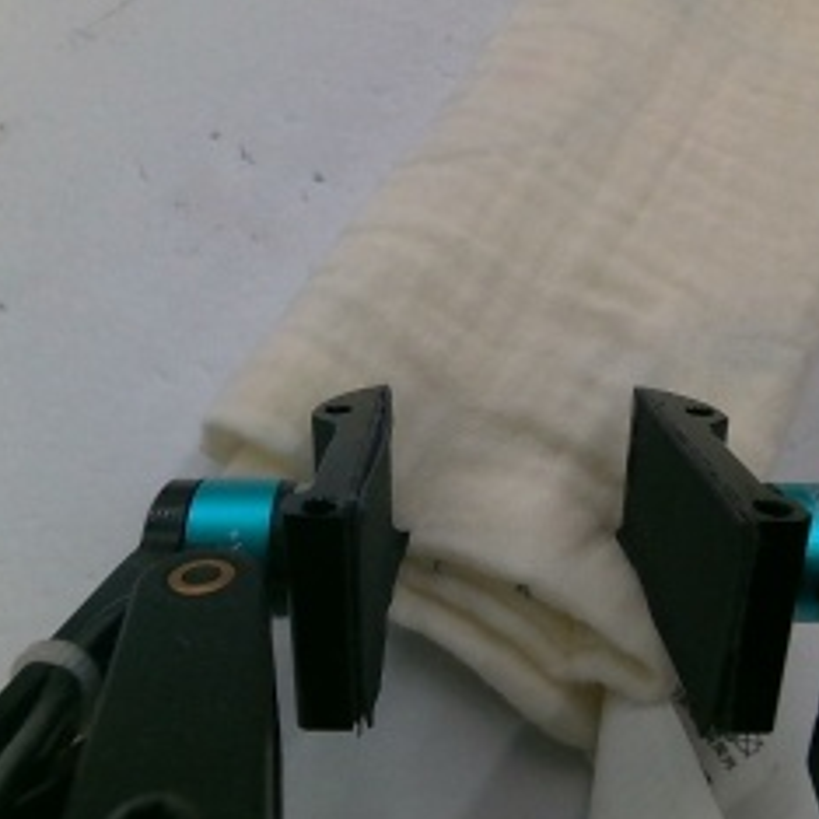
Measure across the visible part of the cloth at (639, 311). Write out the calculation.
True span ~ 7.6 cm
Endpoints: (380, 196), (796, 381)
Apparent span = sqrt((796 - 380)**2 + (381 - 196)**2) = 455 px
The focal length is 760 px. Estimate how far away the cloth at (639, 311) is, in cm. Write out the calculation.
Depth = focal length * true span / apparent span = 760 * 7.6 / 455 = 12.7 cm
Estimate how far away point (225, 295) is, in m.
0.139
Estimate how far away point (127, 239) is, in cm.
14.4
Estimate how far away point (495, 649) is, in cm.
9.1
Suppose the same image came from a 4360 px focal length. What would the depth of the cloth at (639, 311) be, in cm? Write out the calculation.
Depth = focal length * true span / apparent span = 4360 * 7.6 / 455 = 72.8 cm
